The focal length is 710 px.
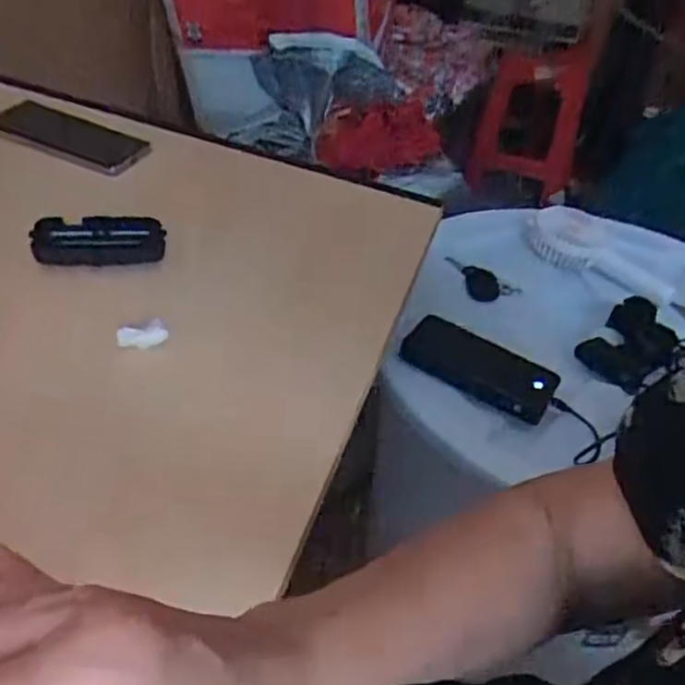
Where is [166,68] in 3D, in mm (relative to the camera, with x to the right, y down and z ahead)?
(-323, -503, 1297)

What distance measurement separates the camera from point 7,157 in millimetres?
798

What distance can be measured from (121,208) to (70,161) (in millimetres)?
81

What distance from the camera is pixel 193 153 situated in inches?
31.67

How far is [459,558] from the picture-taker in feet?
1.11

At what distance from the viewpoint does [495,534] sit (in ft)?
1.18

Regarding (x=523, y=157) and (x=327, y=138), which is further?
(x=523, y=157)

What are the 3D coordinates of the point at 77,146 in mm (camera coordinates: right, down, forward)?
(-288, -213, 764)

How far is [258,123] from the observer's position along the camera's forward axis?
1350mm

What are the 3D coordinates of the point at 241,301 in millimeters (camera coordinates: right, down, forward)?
(-115, -47, 799)

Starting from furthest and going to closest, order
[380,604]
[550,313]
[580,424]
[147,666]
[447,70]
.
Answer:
[447,70]
[550,313]
[580,424]
[380,604]
[147,666]

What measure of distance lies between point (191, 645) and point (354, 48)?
120.5cm

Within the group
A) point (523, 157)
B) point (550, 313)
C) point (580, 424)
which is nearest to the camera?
point (580, 424)

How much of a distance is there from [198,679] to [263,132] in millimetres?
1255

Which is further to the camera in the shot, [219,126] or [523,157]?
[523,157]

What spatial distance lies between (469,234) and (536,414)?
33.7 cm

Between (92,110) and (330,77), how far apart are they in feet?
1.84

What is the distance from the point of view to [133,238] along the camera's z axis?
2.105 ft

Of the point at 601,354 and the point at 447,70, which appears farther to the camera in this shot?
the point at 447,70

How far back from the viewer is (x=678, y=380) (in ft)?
1.20

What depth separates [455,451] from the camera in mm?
684

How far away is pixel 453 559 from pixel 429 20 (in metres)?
1.90

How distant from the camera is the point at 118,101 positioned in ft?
4.67
